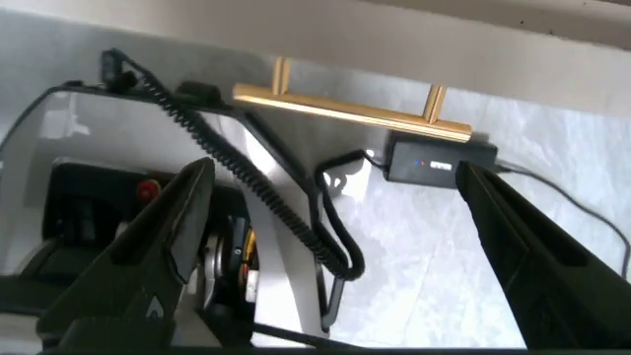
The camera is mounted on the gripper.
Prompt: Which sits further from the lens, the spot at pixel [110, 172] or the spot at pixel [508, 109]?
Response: The spot at pixel [508, 109]

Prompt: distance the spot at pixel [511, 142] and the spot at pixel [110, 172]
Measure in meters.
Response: 0.736 m

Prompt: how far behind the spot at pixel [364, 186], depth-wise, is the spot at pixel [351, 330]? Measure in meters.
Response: 0.177 m

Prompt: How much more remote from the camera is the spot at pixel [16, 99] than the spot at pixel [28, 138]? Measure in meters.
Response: 0.268 m

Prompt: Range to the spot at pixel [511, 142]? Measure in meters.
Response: 0.676 m

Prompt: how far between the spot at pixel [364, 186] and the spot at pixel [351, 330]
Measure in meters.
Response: 0.452 m

